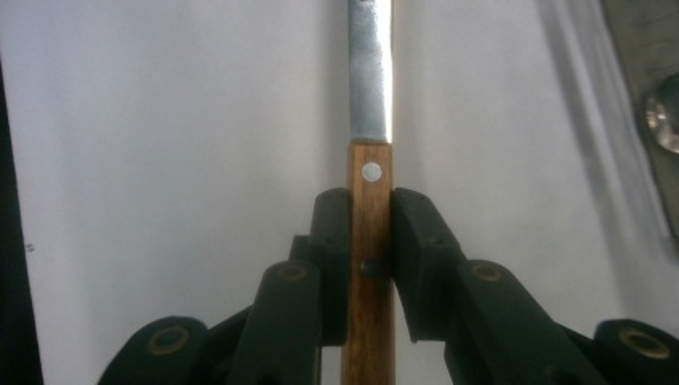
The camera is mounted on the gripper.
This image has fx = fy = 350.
the serrated steel blade @ [370, 72] camera depth: 9.6 centimeters
camera-to-wooden handle @ [369, 241] distance: 9.1 centimeters
distance camera to the point at [21, 182]: 13.2 centimeters
depth to the point at [306, 145]: 13.7 centimeters
depth reading for the point at [192, 47]: 13.8 centimeters
sensor-to-point at [413, 146] distance: 13.9 centimeters
Euclidean distance the wooden handle @ [369, 241] to the serrated steel blade @ [370, 72]: 4.6 centimeters
the point at [58, 161] range from camera: 13.3 centimeters
